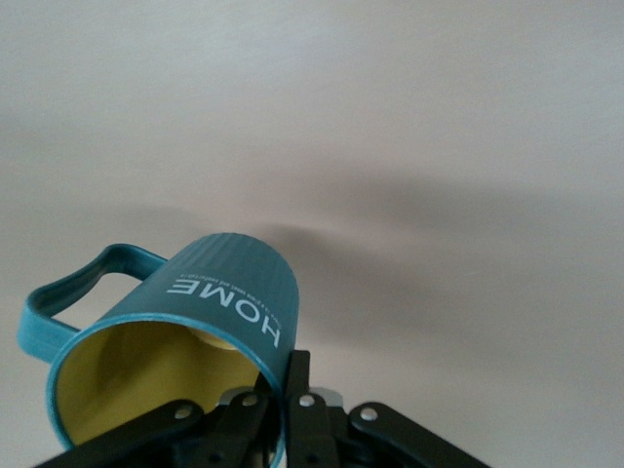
From the camera's viewpoint, the closer of the surface at <570, 172> and the cup at <186, 342> is the cup at <186, 342>.
In camera coordinates, the surface at <177, 17> has a depth of 25.0 cm.
Relative to the camera, the surface at <68, 133> sits at a depth of 27.7 cm.
The z-distance from the camera to the surface at <370, 246> is 30.1 cm.
The surface at <538, 167> lies at roughly 27.6 cm from the camera.
